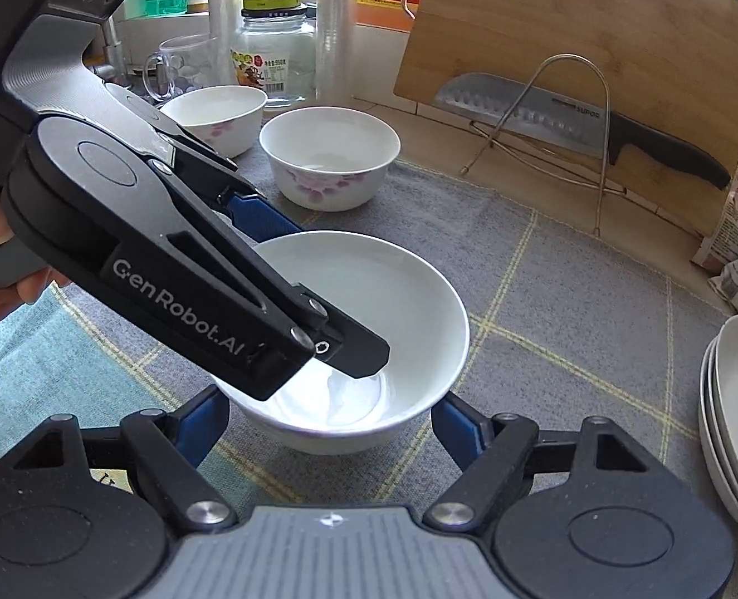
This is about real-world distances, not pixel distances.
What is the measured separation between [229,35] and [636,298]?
0.544 meters

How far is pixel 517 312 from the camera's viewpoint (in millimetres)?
274

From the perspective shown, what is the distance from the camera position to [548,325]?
26.8 cm

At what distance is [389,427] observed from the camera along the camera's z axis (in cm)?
11.4

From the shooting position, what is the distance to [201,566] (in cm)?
4.3

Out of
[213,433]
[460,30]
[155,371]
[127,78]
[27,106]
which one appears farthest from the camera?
[127,78]

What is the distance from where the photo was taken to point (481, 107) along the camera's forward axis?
356 mm

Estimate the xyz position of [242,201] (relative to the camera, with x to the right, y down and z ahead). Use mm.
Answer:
(-58, -45, 182)

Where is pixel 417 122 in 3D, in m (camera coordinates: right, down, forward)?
(0.063, -0.219, 0.481)

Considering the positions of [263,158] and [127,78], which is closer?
[263,158]

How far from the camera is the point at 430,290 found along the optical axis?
0.168 m

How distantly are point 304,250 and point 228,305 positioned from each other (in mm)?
99

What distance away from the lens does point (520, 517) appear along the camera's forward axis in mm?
55

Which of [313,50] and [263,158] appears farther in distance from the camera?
[313,50]

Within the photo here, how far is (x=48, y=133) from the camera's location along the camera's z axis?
0.211 feet

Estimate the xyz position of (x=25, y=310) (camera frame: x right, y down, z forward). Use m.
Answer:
(-0.247, 0.009, 0.225)

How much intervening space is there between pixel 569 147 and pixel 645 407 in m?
0.233

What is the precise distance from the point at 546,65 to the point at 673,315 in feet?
0.789

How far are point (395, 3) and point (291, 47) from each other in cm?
14.0

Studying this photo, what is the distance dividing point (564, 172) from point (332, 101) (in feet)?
0.963

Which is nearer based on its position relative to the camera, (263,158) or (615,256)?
(615,256)

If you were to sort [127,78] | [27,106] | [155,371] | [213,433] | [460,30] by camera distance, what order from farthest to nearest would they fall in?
[127,78] → [460,30] → [155,371] → [213,433] → [27,106]

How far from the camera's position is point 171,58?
1.346 ft
